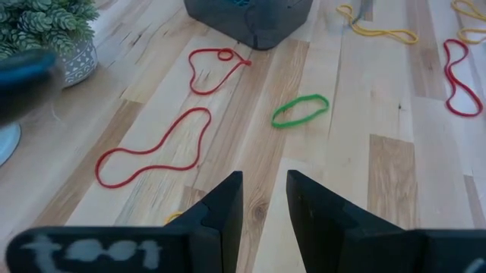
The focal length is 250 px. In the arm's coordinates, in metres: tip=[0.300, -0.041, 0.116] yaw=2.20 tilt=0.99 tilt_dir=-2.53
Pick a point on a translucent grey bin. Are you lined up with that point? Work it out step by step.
Translucent grey bin: pixel (259, 22)
Going straight down, the gripper lands at: (253, 248)
Gap right in the picture ≈ 0.008 m
Gap up in the picture ≈ 0.261 m
Picture right, in the arm's axes = (cos(yaw), sin(yaw)) = (cos(2.20), sin(2.20)) = (-0.589, 0.808)
Picture up, in the arm's axes = (-sin(yaw), cos(yaw)) = (-0.808, -0.589)
Move = gap right × picture right + gap up × picture up = 0.008 × (-0.589, 0.808) + 0.261 × (-0.808, -0.589) = (-0.216, -0.147) m
Goal = tip + move = (0.300, -0.041) + (-0.216, -0.147) = (0.084, -0.188) m
Distance to move = √((-0.216)² + (-0.147)²) = 0.261 m
Lined up (within 0.02 m)? 0.261 ≥ 0.02, so no
